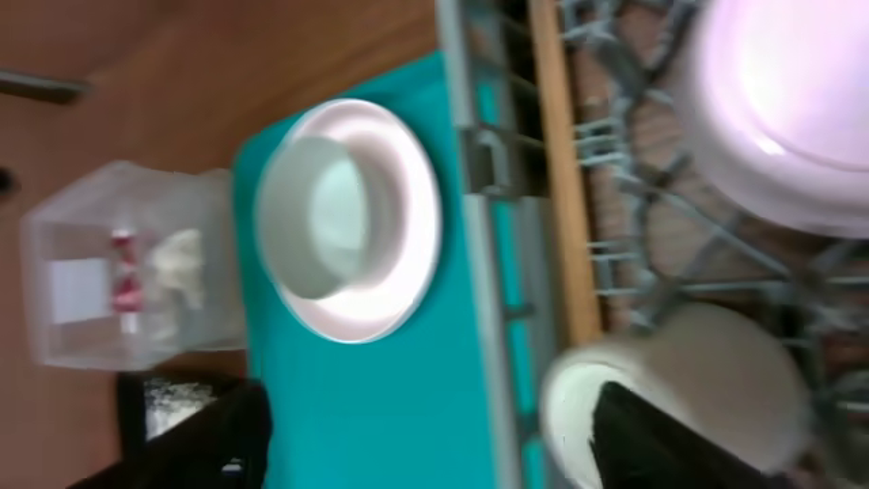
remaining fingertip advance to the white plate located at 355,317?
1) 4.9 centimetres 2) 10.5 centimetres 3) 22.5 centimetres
3

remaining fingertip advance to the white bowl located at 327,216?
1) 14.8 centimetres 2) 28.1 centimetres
2

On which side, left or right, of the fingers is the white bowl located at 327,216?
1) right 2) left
2

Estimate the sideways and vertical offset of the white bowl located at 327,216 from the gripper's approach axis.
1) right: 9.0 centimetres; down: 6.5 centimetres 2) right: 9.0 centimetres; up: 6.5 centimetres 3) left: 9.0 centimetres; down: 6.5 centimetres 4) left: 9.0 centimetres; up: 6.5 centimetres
3

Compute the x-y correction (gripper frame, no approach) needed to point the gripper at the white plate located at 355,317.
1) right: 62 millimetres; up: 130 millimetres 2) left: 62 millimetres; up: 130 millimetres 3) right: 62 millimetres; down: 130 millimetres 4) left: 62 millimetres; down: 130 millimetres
4

